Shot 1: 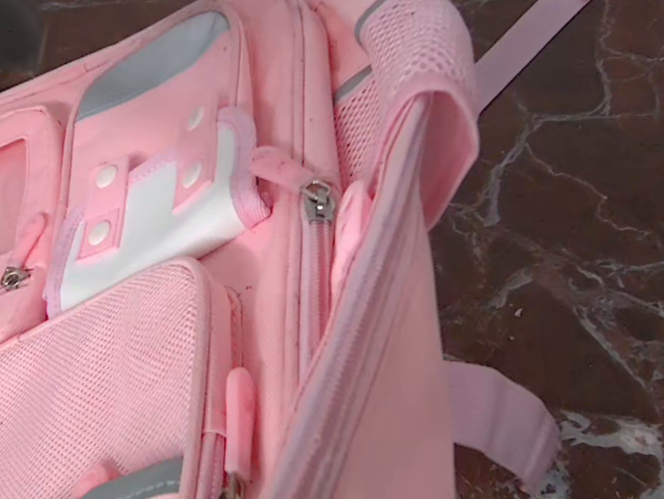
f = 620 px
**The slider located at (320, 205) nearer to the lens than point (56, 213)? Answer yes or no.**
yes

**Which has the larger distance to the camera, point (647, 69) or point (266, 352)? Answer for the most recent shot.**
Point (647, 69), I'd say.

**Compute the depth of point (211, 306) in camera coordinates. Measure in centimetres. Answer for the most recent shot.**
Depth: 19.3 cm.

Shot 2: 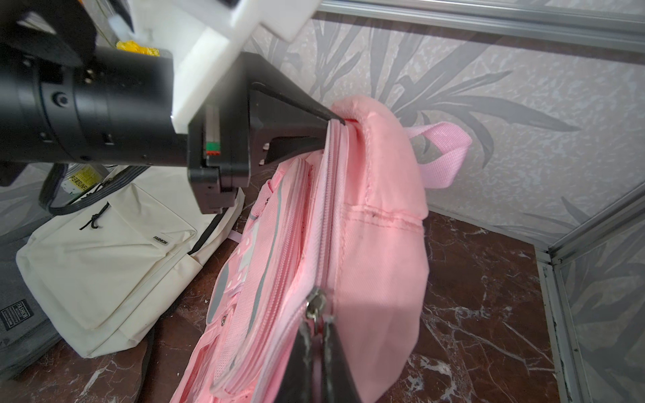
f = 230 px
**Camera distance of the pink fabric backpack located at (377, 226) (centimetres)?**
Maybe 11.4 cm.

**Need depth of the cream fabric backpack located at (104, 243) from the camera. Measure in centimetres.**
The depth is 46.4 cm.

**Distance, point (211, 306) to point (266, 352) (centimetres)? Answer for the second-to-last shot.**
roughly 2.5 cm

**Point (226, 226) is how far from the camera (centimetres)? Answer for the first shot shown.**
Around 22.3 cm.

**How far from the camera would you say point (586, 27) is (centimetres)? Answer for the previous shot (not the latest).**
The camera is 47.7 cm from point (586, 27).

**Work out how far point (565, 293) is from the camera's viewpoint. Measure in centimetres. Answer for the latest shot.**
Its depth is about 50.4 cm.

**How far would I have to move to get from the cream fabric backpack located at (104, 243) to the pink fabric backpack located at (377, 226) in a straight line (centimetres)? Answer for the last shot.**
Just about 58.4 cm.

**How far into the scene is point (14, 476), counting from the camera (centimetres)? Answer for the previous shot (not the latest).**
Point (14, 476) sits about 18.8 cm away.

